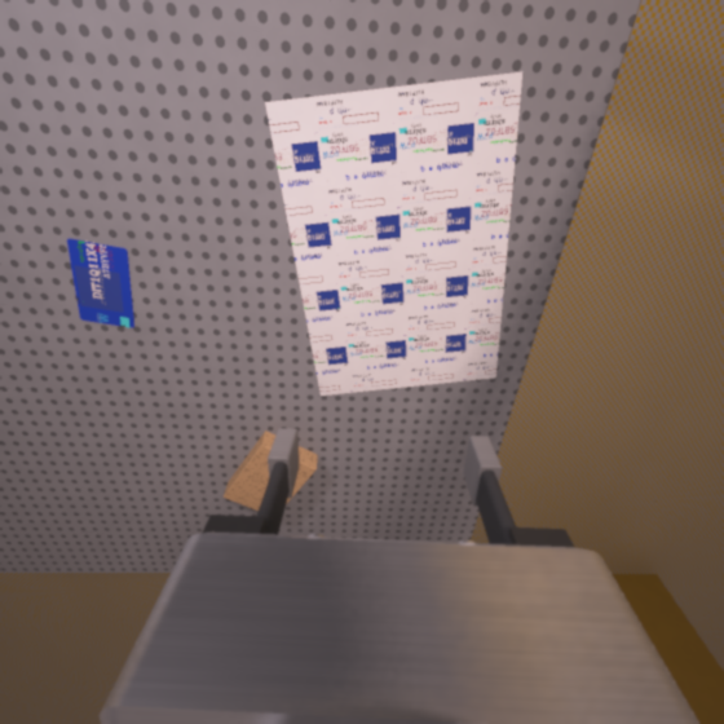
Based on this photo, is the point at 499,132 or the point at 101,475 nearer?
the point at 499,132

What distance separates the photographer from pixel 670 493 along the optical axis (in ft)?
5.013

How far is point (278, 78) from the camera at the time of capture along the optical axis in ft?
1.048

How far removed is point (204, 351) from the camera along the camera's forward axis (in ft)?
1.455

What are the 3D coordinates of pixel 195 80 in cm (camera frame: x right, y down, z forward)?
(-13.2, -22.4, 31.8)

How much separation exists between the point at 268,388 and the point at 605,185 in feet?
3.123

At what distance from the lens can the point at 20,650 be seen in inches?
76.94

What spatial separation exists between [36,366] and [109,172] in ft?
0.793

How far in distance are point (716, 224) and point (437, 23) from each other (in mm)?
1094

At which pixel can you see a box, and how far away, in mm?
(256,473), 506 mm

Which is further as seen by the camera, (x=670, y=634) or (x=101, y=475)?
(x=670, y=634)

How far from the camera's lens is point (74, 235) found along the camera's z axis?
0.376 m

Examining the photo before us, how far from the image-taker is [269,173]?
355 millimetres

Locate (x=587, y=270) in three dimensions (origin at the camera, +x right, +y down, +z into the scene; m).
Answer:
(0.596, -0.241, 1.058)

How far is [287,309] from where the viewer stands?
0.422 m

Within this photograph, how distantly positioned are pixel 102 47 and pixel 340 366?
0.338 m

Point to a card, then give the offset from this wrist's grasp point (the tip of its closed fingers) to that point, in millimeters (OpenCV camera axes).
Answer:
[101,282], offset (-267, -113, 248)

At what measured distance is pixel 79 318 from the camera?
1.373 ft

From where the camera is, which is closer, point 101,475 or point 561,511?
point 101,475
